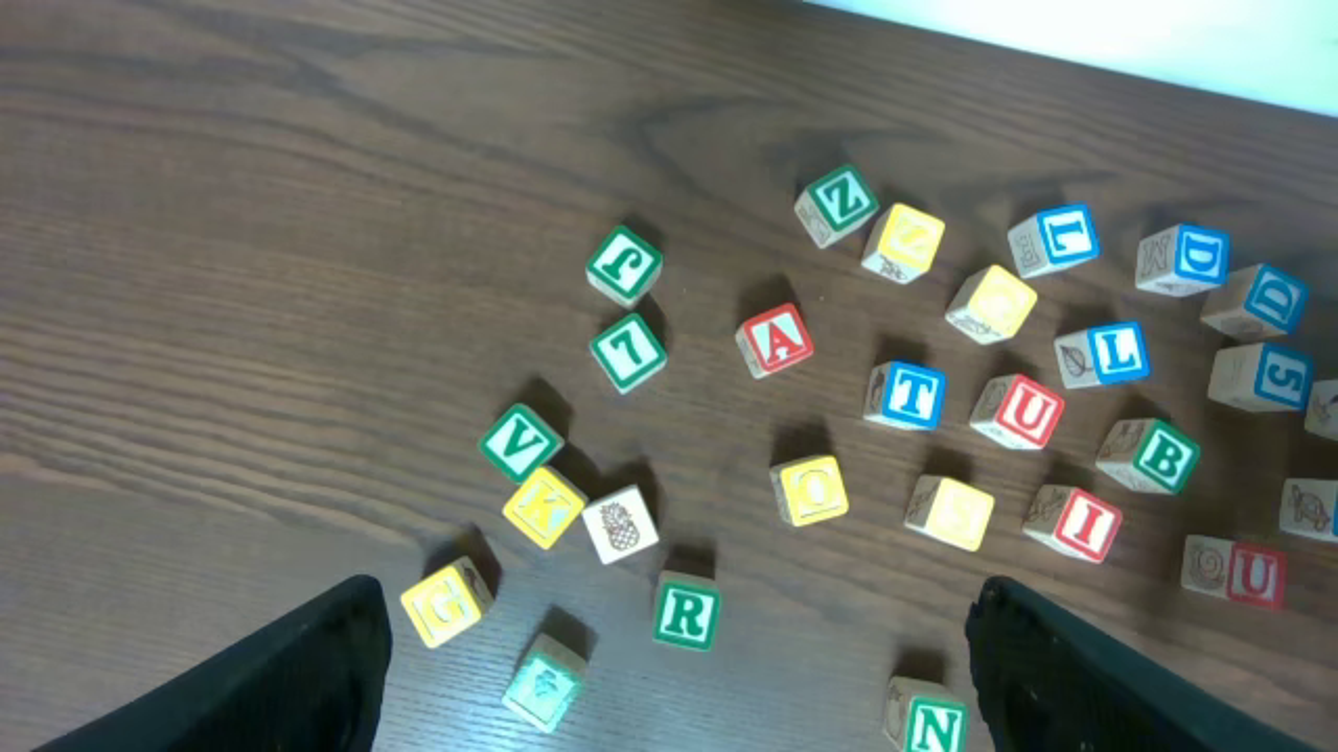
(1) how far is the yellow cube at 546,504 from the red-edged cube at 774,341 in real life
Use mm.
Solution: 142
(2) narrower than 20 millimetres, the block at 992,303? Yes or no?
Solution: No.
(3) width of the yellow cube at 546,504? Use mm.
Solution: 30
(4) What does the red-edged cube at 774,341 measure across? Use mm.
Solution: 35
